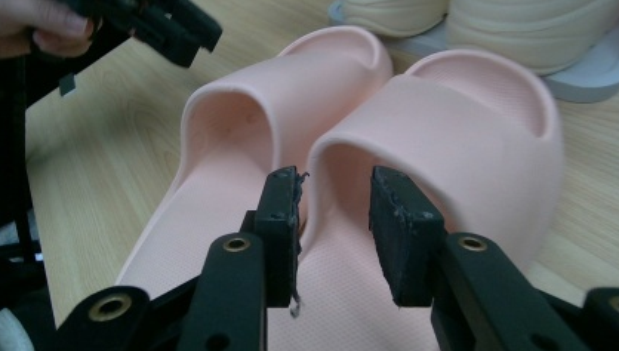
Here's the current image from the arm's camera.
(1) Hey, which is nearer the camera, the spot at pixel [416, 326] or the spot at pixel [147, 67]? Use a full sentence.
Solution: Measured from the camera, the closer of the spot at pixel [416, 326] and the spot at pixel [147, 67] is the spot at pixel [416, 326].
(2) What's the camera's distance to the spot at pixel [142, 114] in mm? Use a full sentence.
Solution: Along the camera's viewing axis, the spot at pixel [142, 114] is 329 mm out.
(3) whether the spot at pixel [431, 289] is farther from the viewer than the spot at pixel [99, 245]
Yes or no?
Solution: No.
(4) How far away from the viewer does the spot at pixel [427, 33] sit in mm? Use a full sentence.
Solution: The spot at pixel [427, 33] appears at a camera distance of 256 mm.
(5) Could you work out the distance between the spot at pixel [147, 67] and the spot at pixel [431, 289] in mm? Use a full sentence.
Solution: Measured in 3D, the distance from the spot at pixel [147, 67] to the spot at pixel [431, 289] is 410 mm.
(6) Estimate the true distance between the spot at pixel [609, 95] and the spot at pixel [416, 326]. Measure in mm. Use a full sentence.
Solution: The distance from the spot at pixel [609, 95] to the spot at pixel [416, 326] is 181 mm.
